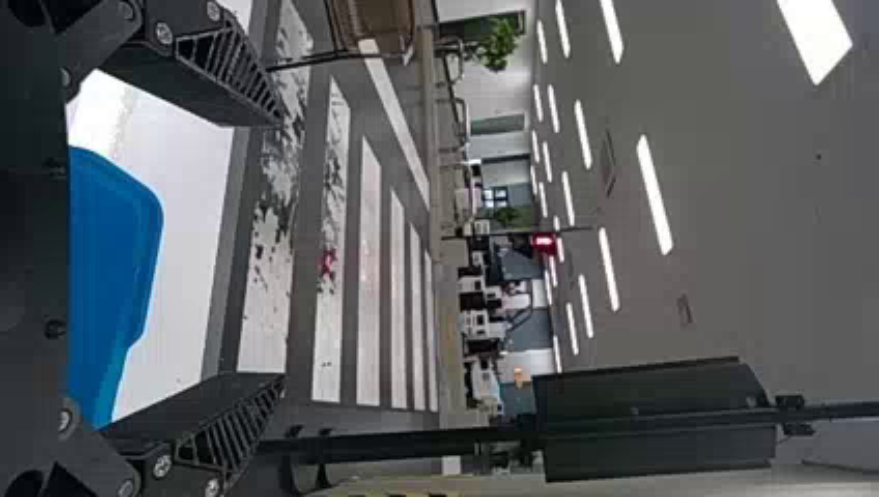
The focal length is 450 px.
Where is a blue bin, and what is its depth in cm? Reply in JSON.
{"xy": [115, 203], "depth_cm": 34.6}
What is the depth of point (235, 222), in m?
1.889
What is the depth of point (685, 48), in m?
3.552
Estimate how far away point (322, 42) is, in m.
3.093
